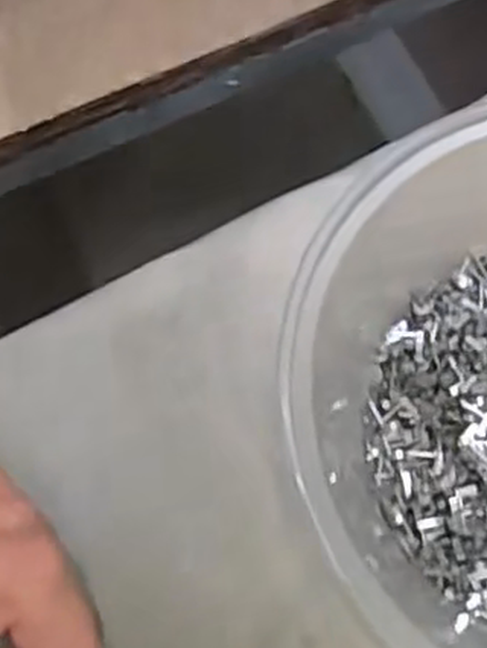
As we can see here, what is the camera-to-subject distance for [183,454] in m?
0.258

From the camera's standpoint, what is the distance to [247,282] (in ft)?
0.906

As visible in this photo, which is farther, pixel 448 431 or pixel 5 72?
pixel 5 72

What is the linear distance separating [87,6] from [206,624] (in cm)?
18.6

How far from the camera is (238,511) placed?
0.252 meters

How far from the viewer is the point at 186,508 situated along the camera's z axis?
0.829ft

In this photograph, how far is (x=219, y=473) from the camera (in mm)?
255

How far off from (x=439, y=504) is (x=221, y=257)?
0.099 meters

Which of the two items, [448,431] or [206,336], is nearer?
[448,431]

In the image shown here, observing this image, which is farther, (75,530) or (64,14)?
(64,14)

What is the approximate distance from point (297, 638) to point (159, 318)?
9.7cm

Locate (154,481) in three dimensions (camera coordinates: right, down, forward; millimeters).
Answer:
(-24, 42, 255)

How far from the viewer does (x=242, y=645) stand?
24.3cm

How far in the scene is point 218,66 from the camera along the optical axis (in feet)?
0.908

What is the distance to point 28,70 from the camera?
27.2 cm

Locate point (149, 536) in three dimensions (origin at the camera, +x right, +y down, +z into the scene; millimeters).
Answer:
(-24, 56, 251)

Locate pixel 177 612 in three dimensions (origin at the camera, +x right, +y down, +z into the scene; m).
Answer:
(-0.016, 0.074, 0.247)

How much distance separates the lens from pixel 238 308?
273 millimetres

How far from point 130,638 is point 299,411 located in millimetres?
90
